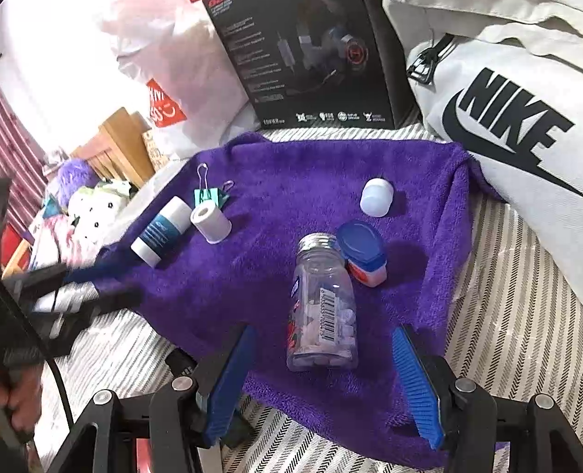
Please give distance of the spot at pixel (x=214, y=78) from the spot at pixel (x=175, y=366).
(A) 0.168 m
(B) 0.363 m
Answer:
B
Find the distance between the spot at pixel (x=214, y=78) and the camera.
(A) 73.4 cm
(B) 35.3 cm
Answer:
B
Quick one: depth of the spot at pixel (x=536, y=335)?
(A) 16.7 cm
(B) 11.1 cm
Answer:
B
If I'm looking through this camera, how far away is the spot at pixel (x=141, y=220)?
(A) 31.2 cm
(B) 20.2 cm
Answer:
A
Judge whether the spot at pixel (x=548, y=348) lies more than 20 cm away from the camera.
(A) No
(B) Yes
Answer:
A
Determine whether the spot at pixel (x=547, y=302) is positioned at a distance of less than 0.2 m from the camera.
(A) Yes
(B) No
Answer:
A
